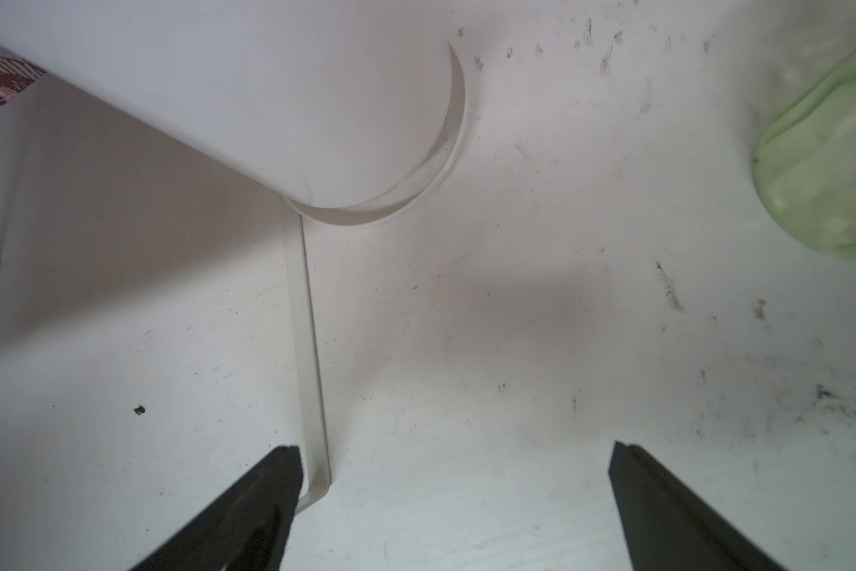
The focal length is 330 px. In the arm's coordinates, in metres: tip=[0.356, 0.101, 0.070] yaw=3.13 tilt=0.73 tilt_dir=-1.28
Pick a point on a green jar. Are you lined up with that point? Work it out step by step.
Green jar: at (840, 150)
Where the gripper would land, going straight down: (489, 421)
Gap right in the image ~ 0.123 m
Gap up in the image ~ 0.091 m
Image right, in the arm's axes = (cos(yaw), sin(yaw)) = (cos(3.13), sin(3.13)) = (-1.000, 0.012)
Image up, in the arm's axes = (-sin(yaw), cos(yaw)) = (-0.012, -1.000)
Move = gap right * image right + gap up * image up = 0.123 * (-1.000, 0.012) + 0.091 * (-0.012, -1.000) = (-0.124, -0.090) m
Target = tip + move = (0.356, 0.101) + (-0.124, -0.090) = (0.232, 0.011) m
Distance to move = sqrt((-0.124)**2 + (-0.090)**2) = 0.153 m
Lined up (within 0.02 m)? 0.153 >= 0.02, so no
